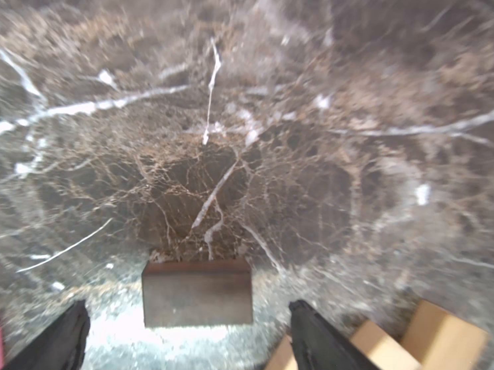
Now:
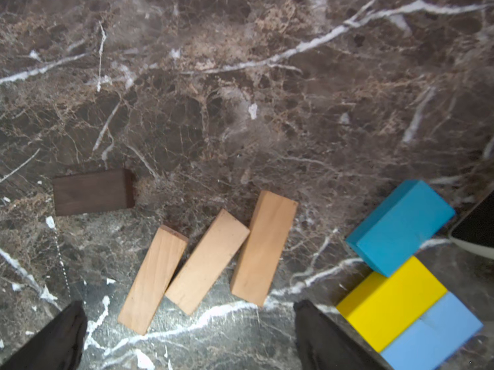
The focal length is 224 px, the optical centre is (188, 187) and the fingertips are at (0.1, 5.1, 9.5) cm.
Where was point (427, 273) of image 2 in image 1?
out of view
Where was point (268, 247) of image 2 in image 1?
out of view
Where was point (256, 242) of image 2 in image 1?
out of view
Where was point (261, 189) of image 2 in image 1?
[421, 298]
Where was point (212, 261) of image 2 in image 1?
out of view
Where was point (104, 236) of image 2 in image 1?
[201, 344]
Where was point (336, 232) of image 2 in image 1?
out of view
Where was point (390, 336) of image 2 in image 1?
out of view
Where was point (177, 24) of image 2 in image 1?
[329, 59]
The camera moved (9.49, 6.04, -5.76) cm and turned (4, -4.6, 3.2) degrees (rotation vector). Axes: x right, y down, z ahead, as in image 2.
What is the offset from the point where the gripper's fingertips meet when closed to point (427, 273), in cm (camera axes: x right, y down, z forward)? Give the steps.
Same point in image 1: out of view, so can't triangulate
Depth ≈ 14.8 cm
Right of the camera ≈ 15.9 cm
Down from the camera ≈ 5.4 cm
From the fingertips = (right, down, depth) − fingertips = (15.9, 5.4, 14.8) − (0.1, 5.1, 9.5) = (15.8, 0.3, 5.3) cm
Between the fingers? no
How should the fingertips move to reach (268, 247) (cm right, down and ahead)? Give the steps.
Same point in image 1: out of view, so can't triangulate
Depth ≈ 15.9 cm
Right of the camera ≈ 5.7 cm
Down from the camera ≈ 4.0 cm
From the fingertips = (right, down, depth) − fingertips = (5.7, 4.0, 15.9) − (0.1, 5.1, 9.5) = (5.6, -1.1, 6.4) cm
Between the fingers? no
